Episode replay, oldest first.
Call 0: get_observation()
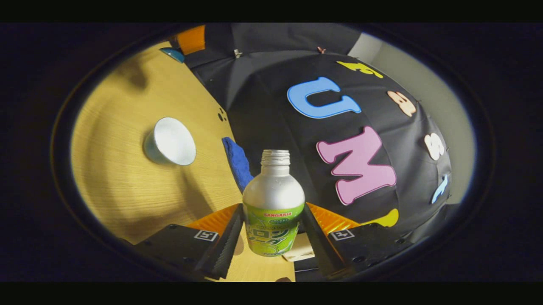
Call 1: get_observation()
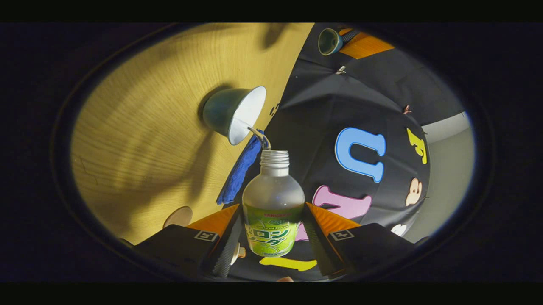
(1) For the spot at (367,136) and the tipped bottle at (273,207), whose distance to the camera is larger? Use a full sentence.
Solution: Between the spot at (367,136) and the tipped bottle at (273,207), the greater distance from the camera belongs to the spot at (367,136).
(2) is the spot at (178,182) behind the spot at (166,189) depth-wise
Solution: yes
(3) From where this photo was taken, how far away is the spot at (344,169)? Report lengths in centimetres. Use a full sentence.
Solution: The distance between the lens and the spot at (344,169) is 51.4 cm.
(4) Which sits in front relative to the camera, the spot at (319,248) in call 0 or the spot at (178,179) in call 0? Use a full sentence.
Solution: Comparing the spot at (319,248) in call 0 with the spot at (178,179) in call 0, the nearer to the camera is the spot at (319,248) in call 0.
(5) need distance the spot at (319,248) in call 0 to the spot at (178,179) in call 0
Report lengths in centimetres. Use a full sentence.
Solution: The distance from the spot at (319,248) in call 0 to the spot at (178,179) in call 0 is 20.2 cm.
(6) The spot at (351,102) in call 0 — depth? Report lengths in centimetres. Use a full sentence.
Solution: The camera's distance to the spot at (351,102) in call 0 comes out to 46.5 cm.
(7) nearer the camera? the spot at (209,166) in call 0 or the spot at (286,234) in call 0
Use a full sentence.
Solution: Measured from the camera, the closer of the spot at (209,166) in call 0 and the spot at (286,234) in call 0 is the spot at (286,234) in call 0.
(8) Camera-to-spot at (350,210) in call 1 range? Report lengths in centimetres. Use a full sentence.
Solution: The camera's distance to the spot at (350,210) in call 1 comes out to 45.8 cm.
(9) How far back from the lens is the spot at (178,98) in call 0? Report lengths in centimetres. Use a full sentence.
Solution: Judging by eye, the spot at (178,98) in call 0 is 18.4 cm from the camera.
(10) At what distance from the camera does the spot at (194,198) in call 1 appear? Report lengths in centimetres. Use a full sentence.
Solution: The spot at (194,198) in call 1 has a depth from the camera of 20.7 cm.
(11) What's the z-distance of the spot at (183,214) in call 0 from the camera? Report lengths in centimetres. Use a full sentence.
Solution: Relative to the camera, the spot at (183,214) in call 0 sits at a depth of 13.0 cm.
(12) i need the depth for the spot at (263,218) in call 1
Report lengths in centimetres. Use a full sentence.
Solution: The camera is separated from the spot at (263,218) in call 1 by 10.7 cm.
